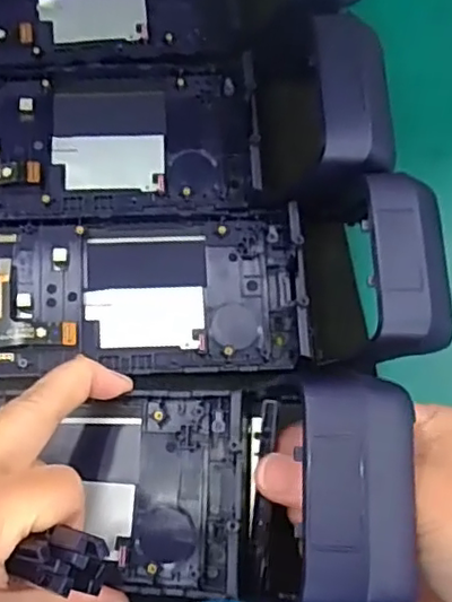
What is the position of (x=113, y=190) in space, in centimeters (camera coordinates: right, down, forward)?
(-5.7, -5.4, 34.1)

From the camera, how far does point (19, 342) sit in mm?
311

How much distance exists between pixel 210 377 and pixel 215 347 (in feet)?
0.049

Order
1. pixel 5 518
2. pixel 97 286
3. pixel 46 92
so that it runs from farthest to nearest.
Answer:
pixel 46 92 → pixel 97 286 → pixel 5 518

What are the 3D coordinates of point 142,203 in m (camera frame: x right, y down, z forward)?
(-0.042, -0.047, 0.339)

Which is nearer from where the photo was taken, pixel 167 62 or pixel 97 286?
pixel 97 286

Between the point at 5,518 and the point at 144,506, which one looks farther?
the point at 144,506

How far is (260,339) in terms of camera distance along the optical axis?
1.055 feet

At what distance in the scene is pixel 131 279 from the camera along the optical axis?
1.077 feet

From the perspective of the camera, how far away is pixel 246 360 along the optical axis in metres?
0.315

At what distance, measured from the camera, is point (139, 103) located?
0.361m

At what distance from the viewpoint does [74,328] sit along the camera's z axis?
31.3 centimetres

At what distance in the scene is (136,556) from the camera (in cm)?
25.5

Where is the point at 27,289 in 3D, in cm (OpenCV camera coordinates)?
(-9.5, -0.5, 31.8)

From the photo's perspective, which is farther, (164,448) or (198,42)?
(198,42)

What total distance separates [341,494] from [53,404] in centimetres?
10.8

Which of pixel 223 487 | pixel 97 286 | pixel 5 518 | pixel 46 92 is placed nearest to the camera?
pixel 5 518

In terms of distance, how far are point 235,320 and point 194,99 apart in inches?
4.72

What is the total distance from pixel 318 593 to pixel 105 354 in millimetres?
151

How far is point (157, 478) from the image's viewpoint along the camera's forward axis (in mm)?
265

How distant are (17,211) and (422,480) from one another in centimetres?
22.1

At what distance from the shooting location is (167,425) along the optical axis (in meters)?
0.270
